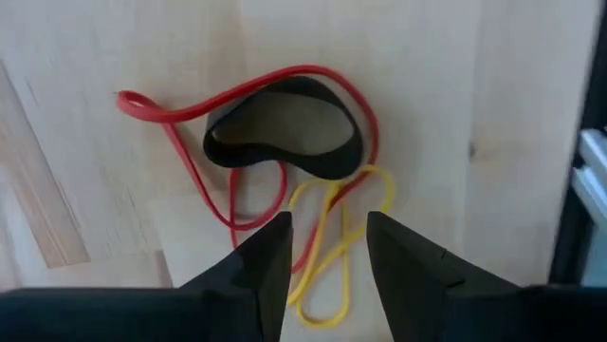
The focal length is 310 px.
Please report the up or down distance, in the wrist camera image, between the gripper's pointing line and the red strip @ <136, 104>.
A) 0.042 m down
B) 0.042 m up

B)

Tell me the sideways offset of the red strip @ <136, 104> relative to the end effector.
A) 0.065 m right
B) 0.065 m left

B)

